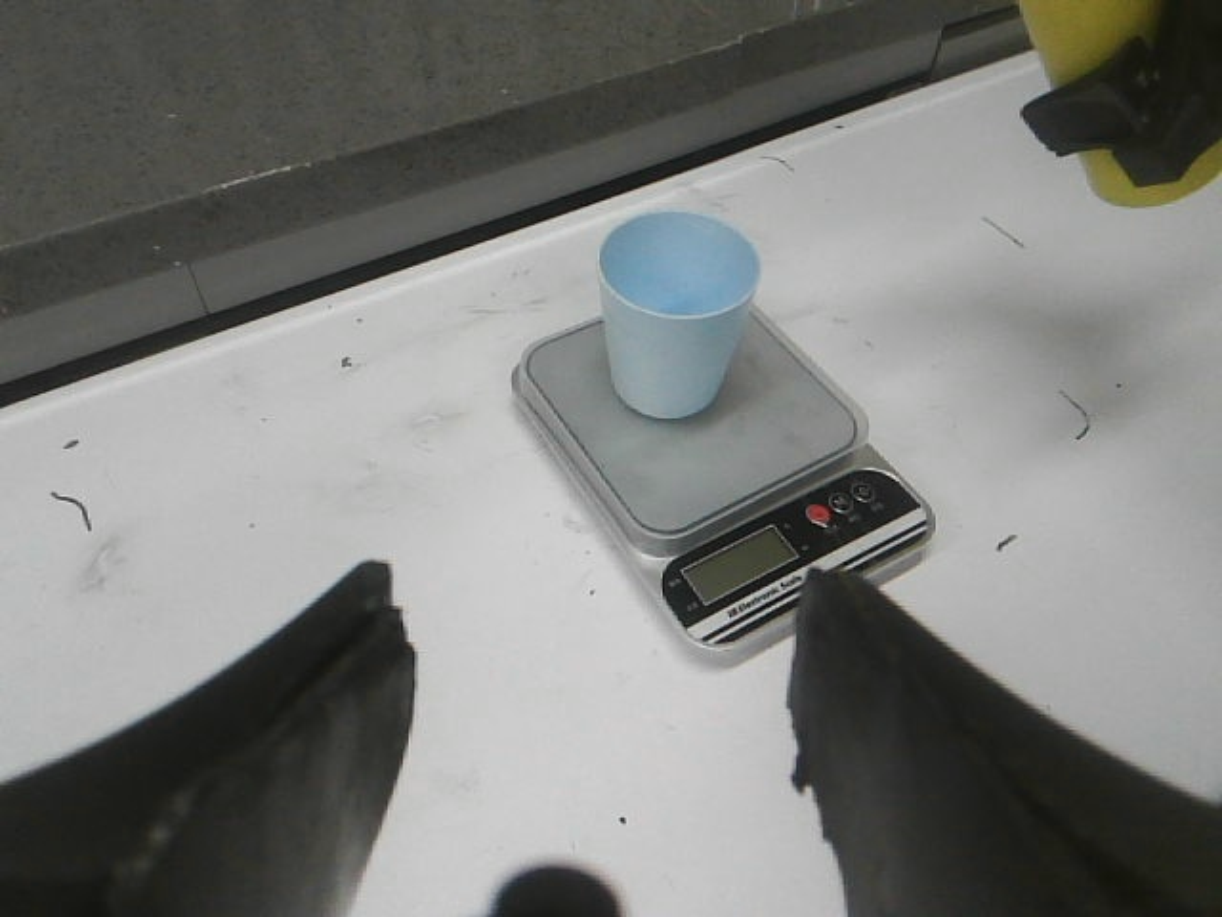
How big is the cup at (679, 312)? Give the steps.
True size ≈ 9.9 cm
Opposite edges: (679, 213), (679, 417)
Size in pixels = 417 − 213 = 204 px
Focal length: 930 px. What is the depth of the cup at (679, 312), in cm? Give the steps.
Distance = focal length × true size / size in pixels = 930 × 9.9 / 204 = 45.1 cm
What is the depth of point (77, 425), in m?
0.505
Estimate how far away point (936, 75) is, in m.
0.784
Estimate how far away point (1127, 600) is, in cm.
45.6
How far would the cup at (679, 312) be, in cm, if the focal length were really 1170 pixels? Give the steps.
Distance = focal length × true size / size in pixels = 1170 × 9.9 / 204 = 56.8 cm
